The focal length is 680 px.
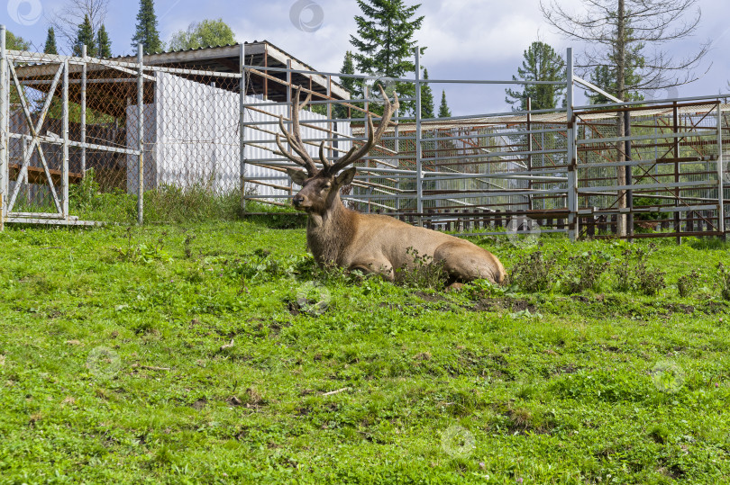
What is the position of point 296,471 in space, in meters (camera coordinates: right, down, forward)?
(-0.39, 1.31, 3.90)

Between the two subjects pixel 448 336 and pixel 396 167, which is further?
pixel 396 167

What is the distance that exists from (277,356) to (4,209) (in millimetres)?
7067

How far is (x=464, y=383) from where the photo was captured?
538 centimetres

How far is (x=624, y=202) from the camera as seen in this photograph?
16.2 metres

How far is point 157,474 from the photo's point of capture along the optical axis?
12.3 ft

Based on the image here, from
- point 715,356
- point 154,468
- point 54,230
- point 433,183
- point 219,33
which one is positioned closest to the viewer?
point 154,468

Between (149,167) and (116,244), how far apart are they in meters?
6.28

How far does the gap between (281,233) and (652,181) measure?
1539 cm

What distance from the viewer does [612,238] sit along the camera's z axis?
13.5 meters

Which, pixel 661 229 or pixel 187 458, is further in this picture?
pixel 661 229

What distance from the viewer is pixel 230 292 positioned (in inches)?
298

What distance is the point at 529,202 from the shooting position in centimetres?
1805

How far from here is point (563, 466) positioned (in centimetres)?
412

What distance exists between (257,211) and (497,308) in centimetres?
874

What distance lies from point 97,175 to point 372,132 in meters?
10.6

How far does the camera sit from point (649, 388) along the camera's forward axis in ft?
16.8

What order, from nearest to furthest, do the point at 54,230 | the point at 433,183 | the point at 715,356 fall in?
1. the point at 715,356
2. the point at 54,230
3. the point at 433,183

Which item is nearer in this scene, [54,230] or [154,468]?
[154,468]

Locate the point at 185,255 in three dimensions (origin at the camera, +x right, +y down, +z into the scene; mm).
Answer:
(-2628, 184, 9969)

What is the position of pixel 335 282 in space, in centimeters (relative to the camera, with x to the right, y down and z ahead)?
(-36, 49, 838)

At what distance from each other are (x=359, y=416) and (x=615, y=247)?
8.11 meters

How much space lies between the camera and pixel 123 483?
3.58m
